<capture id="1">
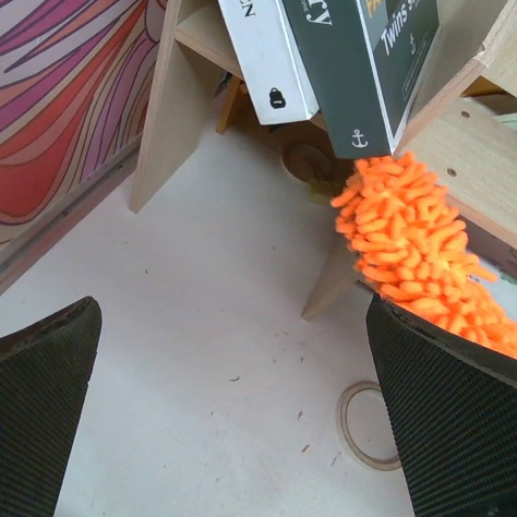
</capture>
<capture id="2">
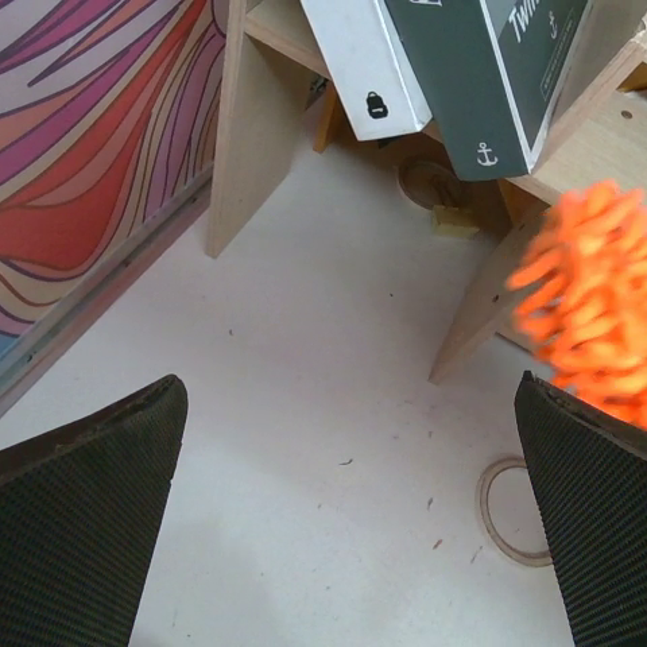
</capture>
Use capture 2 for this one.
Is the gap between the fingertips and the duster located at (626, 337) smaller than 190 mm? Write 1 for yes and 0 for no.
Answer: 1
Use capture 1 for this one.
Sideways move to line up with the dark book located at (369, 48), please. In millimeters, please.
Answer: 74 mm to the right.
